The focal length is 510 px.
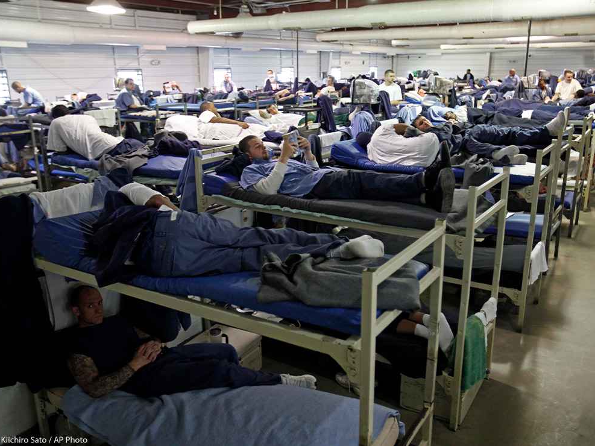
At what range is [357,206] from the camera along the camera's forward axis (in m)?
3.97

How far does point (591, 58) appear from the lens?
23.1 metres

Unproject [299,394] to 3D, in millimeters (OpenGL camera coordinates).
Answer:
(9, -852, -2539)

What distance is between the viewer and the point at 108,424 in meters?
2.57

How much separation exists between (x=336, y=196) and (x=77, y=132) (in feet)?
13.1

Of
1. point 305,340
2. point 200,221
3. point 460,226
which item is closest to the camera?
point 305,340

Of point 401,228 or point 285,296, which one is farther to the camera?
point 401,228

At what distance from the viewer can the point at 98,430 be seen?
2.58 meters

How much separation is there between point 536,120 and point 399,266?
21.3 ft

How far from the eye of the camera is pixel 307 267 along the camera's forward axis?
233 centimetres

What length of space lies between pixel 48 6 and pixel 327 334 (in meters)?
12.9

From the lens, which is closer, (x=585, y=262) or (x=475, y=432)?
(x=475, y=432)

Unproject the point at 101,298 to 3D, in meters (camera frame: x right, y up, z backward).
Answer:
(-1.14, -0.44, -3.00)

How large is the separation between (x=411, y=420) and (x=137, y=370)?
66.3 inches

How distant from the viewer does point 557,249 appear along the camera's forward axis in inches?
222

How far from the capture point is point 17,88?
10165 millimetres

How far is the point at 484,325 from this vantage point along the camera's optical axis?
10.4ft

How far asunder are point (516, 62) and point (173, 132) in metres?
23.1

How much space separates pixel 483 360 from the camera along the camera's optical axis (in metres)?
3.19

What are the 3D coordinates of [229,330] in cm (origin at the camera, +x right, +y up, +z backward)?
(-50, -79, -375)

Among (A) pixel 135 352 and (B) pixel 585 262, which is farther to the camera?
(B) pixel 585 262

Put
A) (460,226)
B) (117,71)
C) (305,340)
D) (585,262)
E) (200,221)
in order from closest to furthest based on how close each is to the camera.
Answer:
1. (305,340)
2. (200,221)
3. (460,226)
4. (585,262)
5. (117,71)

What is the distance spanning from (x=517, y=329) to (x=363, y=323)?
2.82m
